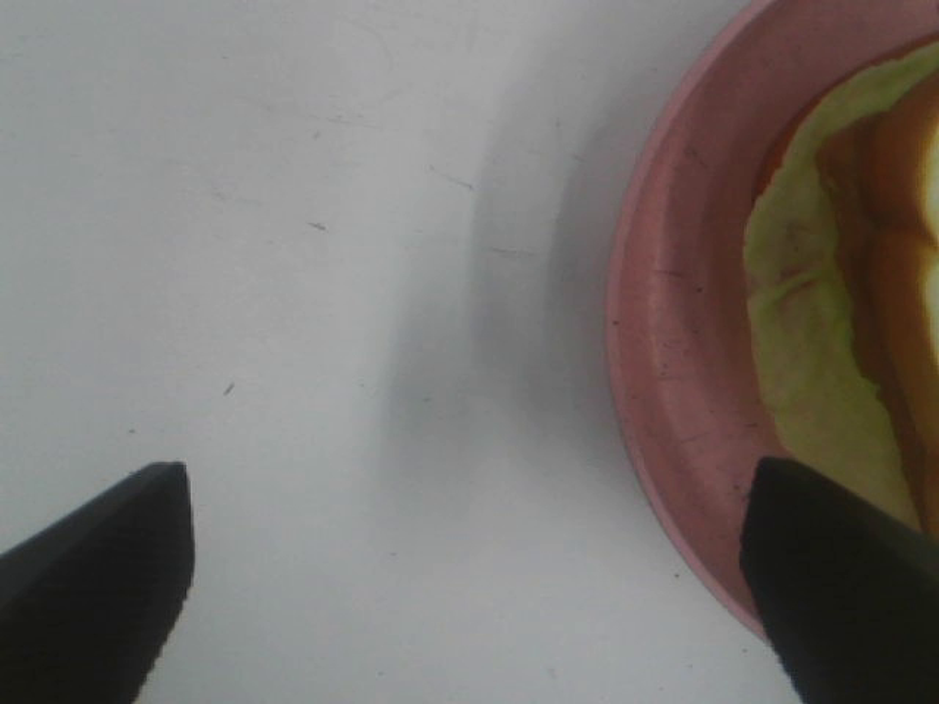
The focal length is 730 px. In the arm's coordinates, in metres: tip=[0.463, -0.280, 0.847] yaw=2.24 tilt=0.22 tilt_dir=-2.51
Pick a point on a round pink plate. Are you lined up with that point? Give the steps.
Round pink plate: pixel (668, 368)
Where the gripper would land: (459, 379)
Gap right in the picture: about 0.058 m
Gap up in the picture: about 0.006 m
Picture right, in the arm's axes = (cos(yaw), sin(yaw)) = (cos(2.24), sin(2.24)) = (-0.620, 0.784)
Picture up, in the arm's axes = (-sin(yaw), cos(yaw)) = (-0.784, -0.620)
Move = gap right * picture right + gap up * picture up = 0.058 * (-0.620, 0.784) + 0.006 * (-0.784, -0.620) = (-0.041, 0.042) m
Target = tip + move = (0.463, -0.280) + (-0.041, 0.042) = (0.422, -0.238) m
Length of the move = sqrt((-0.041)^2 + 0.042^2) = 0.059 m
Lined up (within 0.02 m)? 0.059 >= 0.02, so no
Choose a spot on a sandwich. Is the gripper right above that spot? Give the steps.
Sandwich: pixel (829, 368)
Where the gripper would land: (459, 379)
Gap right in the picture: about 0.092 m
Gap up in the picture: about 0.010 m
Picture right, in the arm's axes = (cos(yaw), sin(yaw)) = (cos(2.24), sin(2.24)) = (-0.620, 0.784)
Picture up, in the arm's axes = (-sin(yaw), cos(yaw)) = (-0.784, -0.620)
Move = gap right * picture right + gap up * picture up = 0.092 * (-0.620, 0.784) + 0.010 * (-0.784, -0.620) = (-0.065, 0.066) m
Target = tip + move = (0.463, -0.280) + (-0.065, 0.066) = (0.398, -0.214) m
Length of the move = sqrt((-0.065)^2 + 0.066^2) = 0.093 m
Lined up (within 0.02 m)? 0.093 >= 0.02, so no
